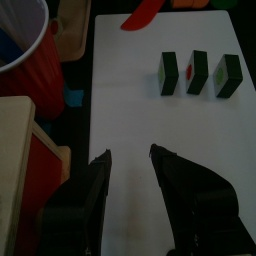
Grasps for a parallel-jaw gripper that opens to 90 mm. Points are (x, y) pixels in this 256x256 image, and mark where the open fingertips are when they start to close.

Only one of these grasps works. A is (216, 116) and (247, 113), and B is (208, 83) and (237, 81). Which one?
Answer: B

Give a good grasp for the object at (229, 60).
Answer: [[206, 57], [243, 109]]

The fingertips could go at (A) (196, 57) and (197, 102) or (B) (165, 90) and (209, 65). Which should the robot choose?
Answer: A

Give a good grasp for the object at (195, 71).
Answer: [[187, 51], [189, 108]]

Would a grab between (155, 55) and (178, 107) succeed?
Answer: Yes

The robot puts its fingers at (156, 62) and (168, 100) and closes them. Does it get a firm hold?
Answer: Yes

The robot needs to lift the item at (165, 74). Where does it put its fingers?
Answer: [[152, 80], [179, 79]]

